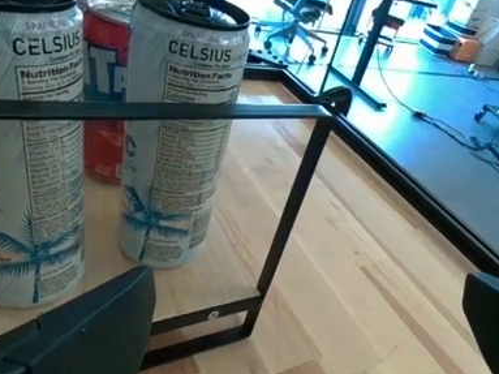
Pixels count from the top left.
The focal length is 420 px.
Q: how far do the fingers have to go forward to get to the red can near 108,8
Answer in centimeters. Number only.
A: 19.8
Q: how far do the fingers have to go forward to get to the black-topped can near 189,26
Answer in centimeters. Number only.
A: 10.4
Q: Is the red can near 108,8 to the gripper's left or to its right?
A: left
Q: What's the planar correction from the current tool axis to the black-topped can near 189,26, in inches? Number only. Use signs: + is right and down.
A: (-2.0, -2.7)
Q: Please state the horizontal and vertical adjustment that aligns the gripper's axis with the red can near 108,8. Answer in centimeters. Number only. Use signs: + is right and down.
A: (-11.9, -8.4)
